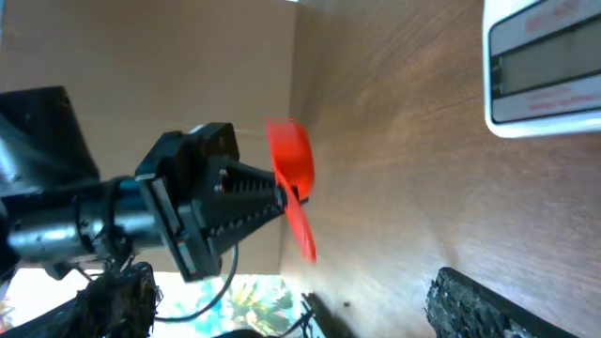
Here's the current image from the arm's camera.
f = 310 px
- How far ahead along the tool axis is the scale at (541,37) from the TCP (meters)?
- Roughly 0.088m ahead of the tips.
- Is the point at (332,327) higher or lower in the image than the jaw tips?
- The point at (332,327) is lower in the image.
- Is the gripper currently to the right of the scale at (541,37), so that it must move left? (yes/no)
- No.
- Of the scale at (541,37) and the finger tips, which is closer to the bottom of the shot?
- The finger tips are closer to the bottom edge than the scale at (541,37).
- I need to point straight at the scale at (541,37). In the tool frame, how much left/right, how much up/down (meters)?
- Move the gripper 0.117m to the right and 0.068m up.
